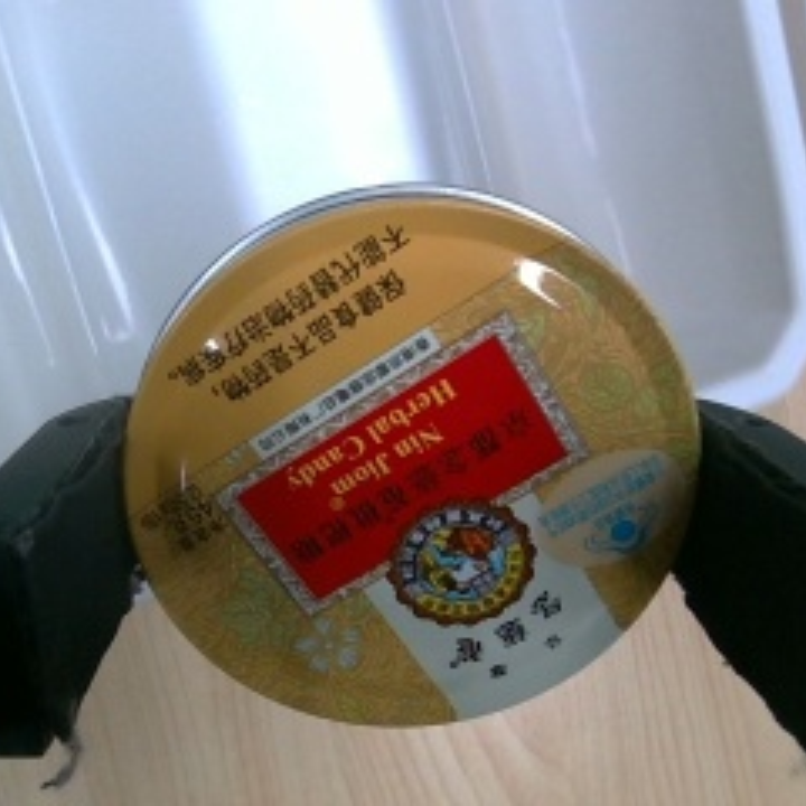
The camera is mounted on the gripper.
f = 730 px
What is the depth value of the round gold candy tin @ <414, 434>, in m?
0.084 m
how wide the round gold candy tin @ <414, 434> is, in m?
0.067 m
